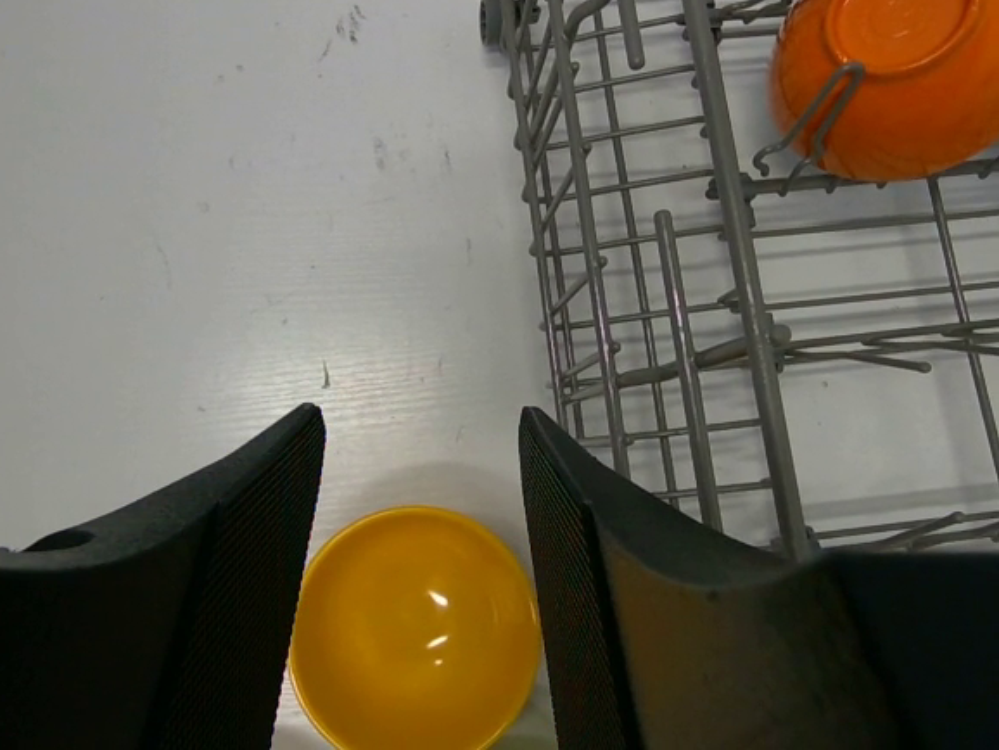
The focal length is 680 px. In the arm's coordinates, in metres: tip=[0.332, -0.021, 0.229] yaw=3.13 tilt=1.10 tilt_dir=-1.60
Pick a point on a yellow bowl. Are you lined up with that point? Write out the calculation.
Yellow bowl: pixel (413, 629)
Spot straight below the gripper: (422, 459)
Offset right in the picture ≈ -0.003 m
Offset up in the picture ≈ -0.083 m
Picture right, in the arm's axes = (cos(yaw), sin(yaw)) = (cos(3.13), sin(3.13)) = (-1.000, 0.012)
Picture up, in the arm's axes = (-sin(yaw), cos(yaw)) = (-0.012, -1.000)
Move = offset right × picture right + offset up × picture up = -0.003 × (-1.000, 0.012) + (-0.083) × (-0.012, -1.000) = (0.004, 0.083) m
Target = tip + move = (0.332, -0.021) + (0.004, 0.083) = (0.336, 0.062) m
Length of the move = √(0.004² + 0.083²) = 0.083 m
Lined up (within 0.02 m)? 0.083 ≥ 0.02, so no
